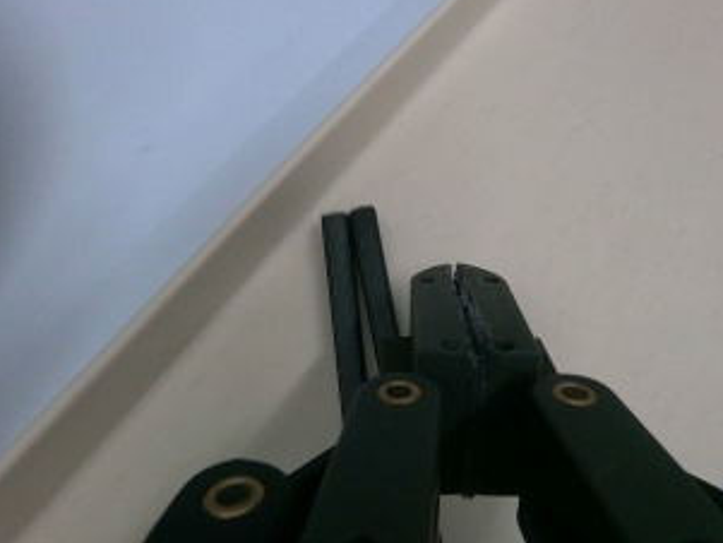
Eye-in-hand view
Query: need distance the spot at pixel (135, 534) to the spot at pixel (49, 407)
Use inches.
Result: 1.3 inches
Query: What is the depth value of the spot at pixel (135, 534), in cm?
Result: 10.2 centimetres
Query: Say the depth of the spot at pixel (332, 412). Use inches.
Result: 4.3 inches
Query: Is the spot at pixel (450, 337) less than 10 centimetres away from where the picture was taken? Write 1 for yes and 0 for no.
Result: 1
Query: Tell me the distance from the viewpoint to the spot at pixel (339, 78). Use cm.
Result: 15.0 centimetres
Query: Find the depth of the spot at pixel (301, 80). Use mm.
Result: 150 millimetres
